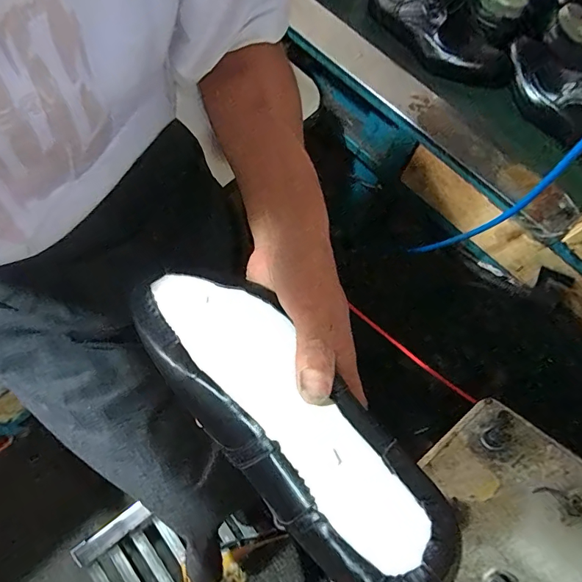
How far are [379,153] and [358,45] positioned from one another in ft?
0.626

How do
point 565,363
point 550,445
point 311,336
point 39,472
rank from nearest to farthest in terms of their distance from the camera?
point 311,336, point 550,445, point 565,363, point 39,472

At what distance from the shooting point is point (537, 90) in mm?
803

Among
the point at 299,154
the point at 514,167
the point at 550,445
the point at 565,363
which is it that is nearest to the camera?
the point at 299,154

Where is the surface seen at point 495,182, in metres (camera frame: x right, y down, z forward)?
(0.336, -0.176, 0.748)

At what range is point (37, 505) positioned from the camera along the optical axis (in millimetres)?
1104

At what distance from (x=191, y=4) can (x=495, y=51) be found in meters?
0.707

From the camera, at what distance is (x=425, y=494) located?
23.3cm

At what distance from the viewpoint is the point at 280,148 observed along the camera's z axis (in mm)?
365

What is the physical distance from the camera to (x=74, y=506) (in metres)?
1.160

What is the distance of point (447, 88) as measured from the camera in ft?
2.678

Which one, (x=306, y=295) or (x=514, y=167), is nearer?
(x=306, y=295)

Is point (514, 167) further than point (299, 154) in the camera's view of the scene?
Yes

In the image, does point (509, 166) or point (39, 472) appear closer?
point (509, 166)

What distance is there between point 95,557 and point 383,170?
1045mm

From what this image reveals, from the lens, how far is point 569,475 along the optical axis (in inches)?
19.81

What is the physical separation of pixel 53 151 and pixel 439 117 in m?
0.670

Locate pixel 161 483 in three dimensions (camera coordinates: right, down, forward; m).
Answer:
(-0.152, 0.226, 0.473)

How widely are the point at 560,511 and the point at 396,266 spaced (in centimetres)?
61.2

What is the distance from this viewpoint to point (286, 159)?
1.190 feet

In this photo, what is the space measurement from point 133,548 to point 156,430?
2.247 feet

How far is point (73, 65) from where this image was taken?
26.3 cm

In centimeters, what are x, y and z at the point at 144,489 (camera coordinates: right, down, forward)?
(-17.3, 23.4, 47.5)
